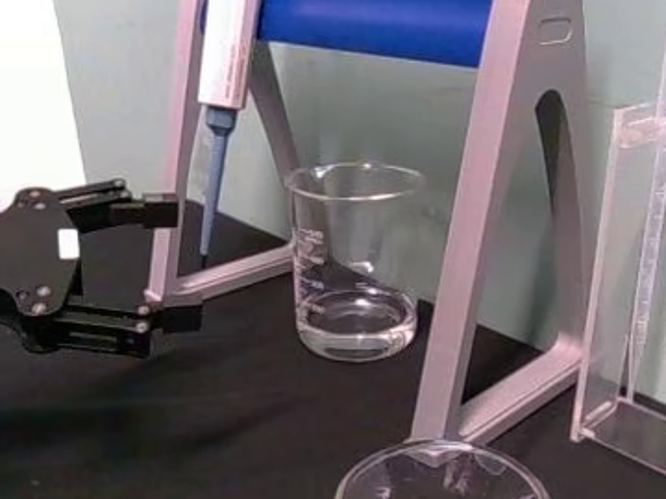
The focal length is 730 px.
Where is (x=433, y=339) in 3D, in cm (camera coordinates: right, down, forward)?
(5.2, 4.7, 37.3)

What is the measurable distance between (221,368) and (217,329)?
57 mm

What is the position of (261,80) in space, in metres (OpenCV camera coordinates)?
(-0.052, -0.127, 0.567)

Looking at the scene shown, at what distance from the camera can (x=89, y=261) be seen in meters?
0.676

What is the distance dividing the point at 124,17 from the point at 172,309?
614mm

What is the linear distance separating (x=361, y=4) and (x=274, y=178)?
30.8 cm

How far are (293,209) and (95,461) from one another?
18.9 cm

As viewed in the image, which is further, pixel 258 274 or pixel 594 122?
pixel 258 274

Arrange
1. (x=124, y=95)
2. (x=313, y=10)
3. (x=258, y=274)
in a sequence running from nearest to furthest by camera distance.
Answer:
1. (x=313, y=10)
2. (x=258, y=274)
3. (x=124, y=95)

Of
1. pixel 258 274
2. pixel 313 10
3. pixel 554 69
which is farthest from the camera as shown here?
pixel 258 274

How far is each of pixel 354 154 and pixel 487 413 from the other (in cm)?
27.8

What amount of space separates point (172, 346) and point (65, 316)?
0.658ft

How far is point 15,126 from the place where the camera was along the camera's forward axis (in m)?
1.009

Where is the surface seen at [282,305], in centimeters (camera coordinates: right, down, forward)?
(-3.9, 4.5, 57.7)

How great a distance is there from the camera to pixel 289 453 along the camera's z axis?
0.398 m

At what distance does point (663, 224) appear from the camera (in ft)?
1.290

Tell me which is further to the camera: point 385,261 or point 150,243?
point 150,243

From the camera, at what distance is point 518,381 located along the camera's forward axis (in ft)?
1.415

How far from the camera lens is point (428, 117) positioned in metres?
0.534

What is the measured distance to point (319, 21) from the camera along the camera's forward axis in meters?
0.440

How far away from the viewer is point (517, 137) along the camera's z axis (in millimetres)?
346

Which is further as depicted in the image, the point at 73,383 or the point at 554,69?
the point at 73,383

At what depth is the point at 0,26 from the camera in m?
0.967
